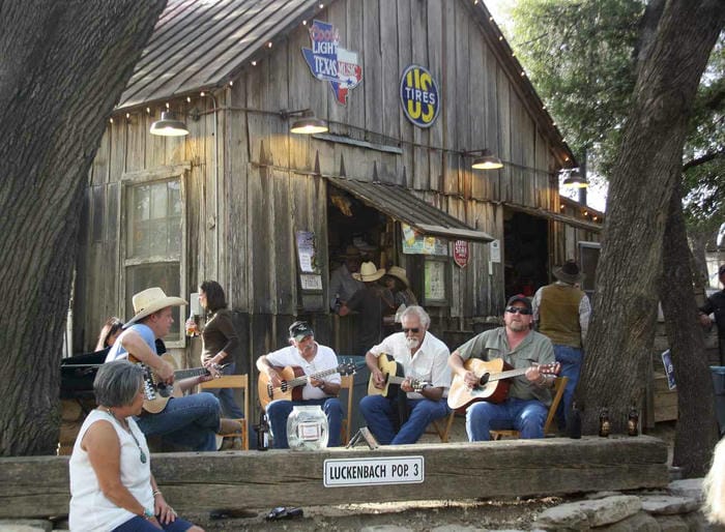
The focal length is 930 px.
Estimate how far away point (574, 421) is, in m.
6.914
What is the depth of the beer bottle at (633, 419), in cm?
723.0
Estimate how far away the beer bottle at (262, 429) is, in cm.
612.1
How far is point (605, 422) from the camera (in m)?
7.113
